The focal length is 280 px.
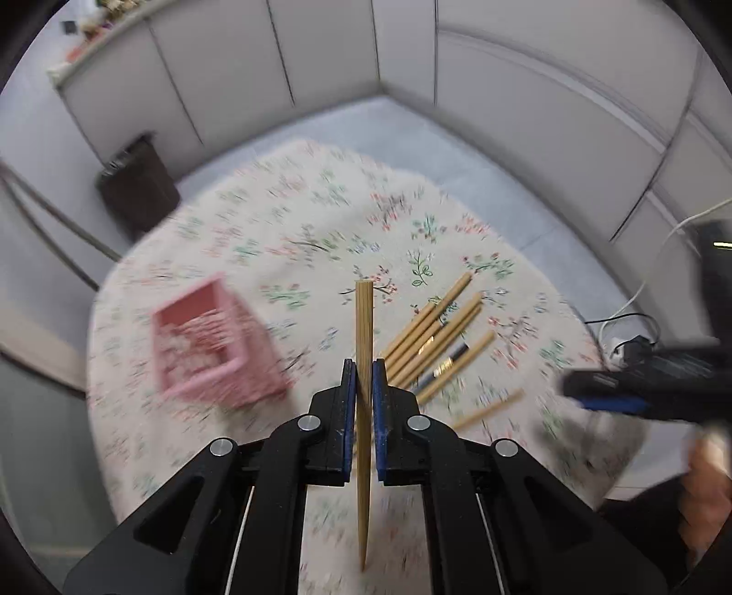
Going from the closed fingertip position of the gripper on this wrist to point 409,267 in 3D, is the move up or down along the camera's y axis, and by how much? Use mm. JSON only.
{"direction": "up", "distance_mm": 68}

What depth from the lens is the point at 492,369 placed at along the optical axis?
23.3 cm

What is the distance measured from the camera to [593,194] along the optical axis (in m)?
0.476

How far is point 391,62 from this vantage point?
84.6 cm

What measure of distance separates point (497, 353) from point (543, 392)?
6.2 centimetres

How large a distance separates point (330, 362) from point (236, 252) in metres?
0.183

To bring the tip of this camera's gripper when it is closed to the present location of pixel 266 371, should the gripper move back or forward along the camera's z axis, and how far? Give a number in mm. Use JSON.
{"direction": "forward", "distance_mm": 69}

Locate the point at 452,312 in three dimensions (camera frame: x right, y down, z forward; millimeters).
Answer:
(84, 14, 264)

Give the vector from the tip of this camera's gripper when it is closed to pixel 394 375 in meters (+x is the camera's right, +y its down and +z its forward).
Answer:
(0.025, 0.032, 0.107)

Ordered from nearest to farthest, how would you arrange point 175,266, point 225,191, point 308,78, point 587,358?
point 587,358 → point 175,266 → point 225,191 → point 308,78

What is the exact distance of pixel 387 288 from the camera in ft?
0.931

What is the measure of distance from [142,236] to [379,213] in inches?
38.56

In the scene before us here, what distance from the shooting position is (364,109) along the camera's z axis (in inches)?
39.91

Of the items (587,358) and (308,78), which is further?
(308,78)

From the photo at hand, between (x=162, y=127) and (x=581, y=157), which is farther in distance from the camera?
(x=162, y=127)

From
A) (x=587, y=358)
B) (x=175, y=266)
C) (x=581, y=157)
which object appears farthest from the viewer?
(x=581, y=157)

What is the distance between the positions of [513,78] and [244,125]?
970 mm

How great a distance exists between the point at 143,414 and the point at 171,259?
0.708 ft

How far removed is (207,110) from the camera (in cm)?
76.1

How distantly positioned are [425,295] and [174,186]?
1.024 m

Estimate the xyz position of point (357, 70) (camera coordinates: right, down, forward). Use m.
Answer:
(-0.033, -0.975, 0.914)

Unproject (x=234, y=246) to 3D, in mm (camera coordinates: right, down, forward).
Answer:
(-166, -67, 326)

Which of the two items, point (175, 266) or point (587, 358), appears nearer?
point (587, 358)

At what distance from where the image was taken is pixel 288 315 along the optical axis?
282 millimetres

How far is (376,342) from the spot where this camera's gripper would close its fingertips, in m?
0.128

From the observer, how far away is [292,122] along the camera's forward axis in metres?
1.003

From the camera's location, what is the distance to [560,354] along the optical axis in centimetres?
22.7
